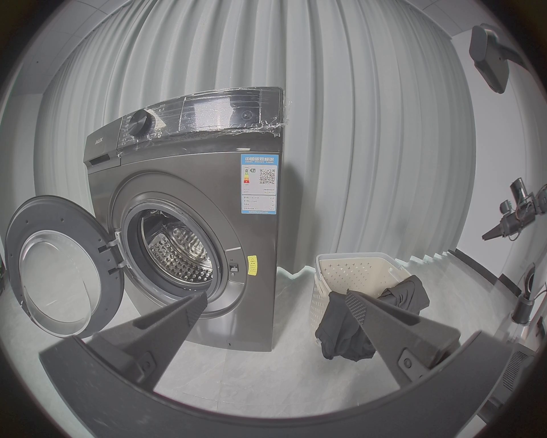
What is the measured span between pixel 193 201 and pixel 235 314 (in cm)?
34.1

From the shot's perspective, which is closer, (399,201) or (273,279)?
(273,279)

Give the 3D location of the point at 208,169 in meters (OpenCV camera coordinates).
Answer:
(-0.123, -0.093, 0.256)

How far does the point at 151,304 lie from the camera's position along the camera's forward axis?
0.40 metres

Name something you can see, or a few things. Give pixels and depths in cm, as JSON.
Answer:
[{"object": "steel drum", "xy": [179, 251], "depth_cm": 60.8}]

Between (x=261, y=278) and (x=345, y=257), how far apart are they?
45.6cm

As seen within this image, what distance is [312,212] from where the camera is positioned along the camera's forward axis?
0.91m

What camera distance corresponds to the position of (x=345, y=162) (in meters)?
0.75

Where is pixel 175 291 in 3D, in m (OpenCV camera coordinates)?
(-0.326, 0.243, 0.404)

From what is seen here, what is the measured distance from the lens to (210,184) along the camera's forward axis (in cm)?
26.7

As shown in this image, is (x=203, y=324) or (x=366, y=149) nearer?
(x=203, y=324)

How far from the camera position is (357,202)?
0.86m

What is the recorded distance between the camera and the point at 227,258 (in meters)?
0.33

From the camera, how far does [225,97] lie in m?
0.21

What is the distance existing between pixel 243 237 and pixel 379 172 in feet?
3.24

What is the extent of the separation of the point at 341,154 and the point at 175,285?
0.99 metres

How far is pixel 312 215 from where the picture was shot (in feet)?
2.98

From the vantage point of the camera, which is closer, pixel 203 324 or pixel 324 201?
pixel 203 324
